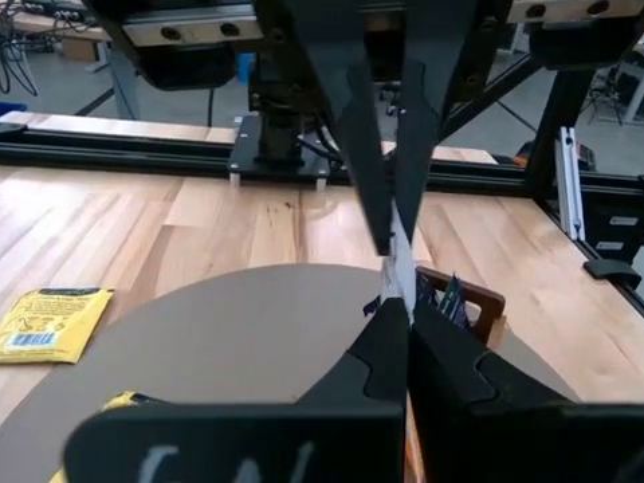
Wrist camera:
| sensor-to-spot at (248, 387) distance | 12 in |
| range to the spot at (47, 74) | 129 in |
| distance from the spot at (627, 133) to the spot at (47, 74) | 179 in |
| range to the spot at (580, 346) | 14 in |
| extra camera distance the spot at (118, 93) compared to the spot at (281, 283) | 64 in |
| the spot at (105, 361) observed depth | 12 in |
| Distance (the spot at (281, 283), the spot at (118, 93)) | 77 in |
